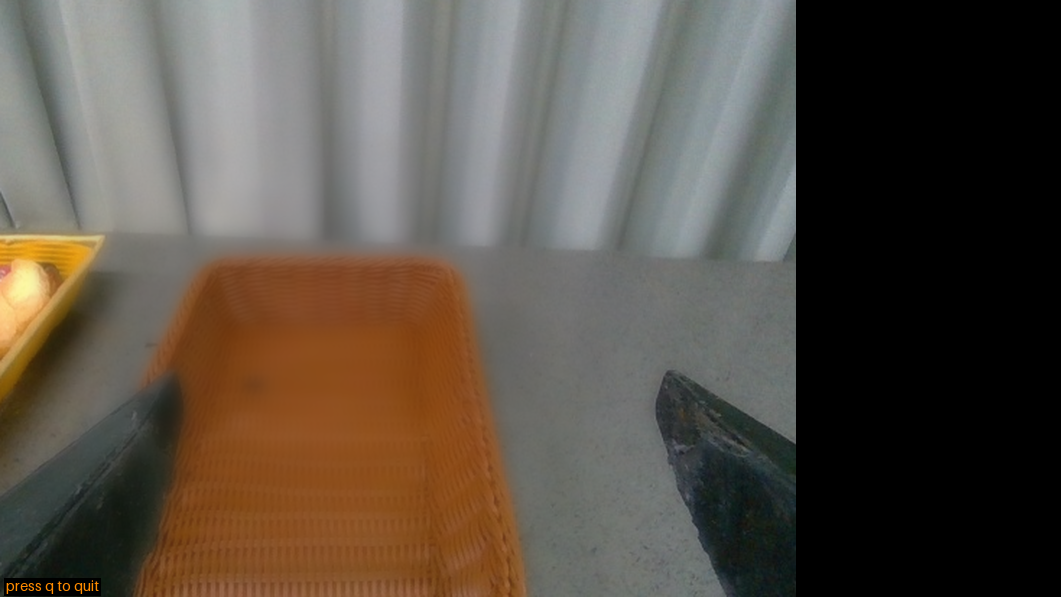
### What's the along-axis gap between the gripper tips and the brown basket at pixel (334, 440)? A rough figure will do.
I'd say 23 cm.

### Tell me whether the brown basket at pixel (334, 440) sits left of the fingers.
yes

